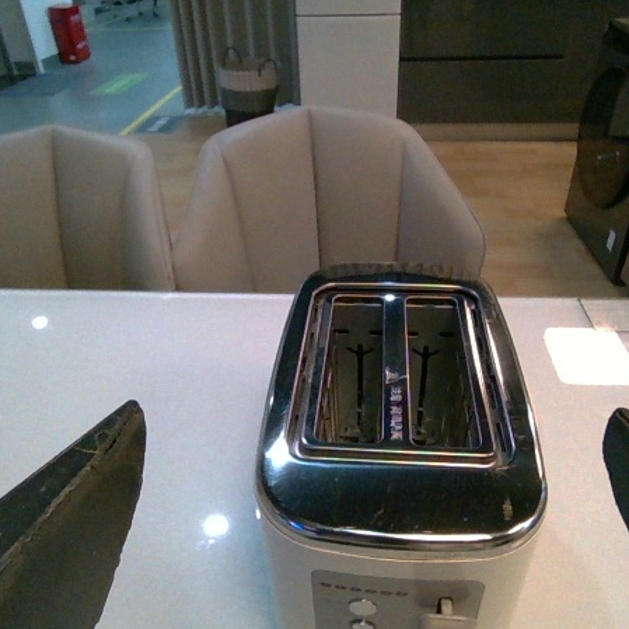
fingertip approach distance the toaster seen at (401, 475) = 12 cm.
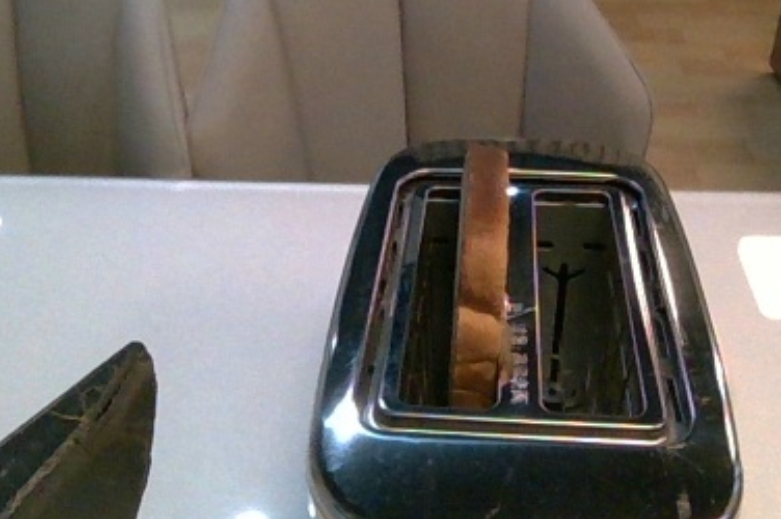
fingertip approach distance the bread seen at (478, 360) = 17 cm.
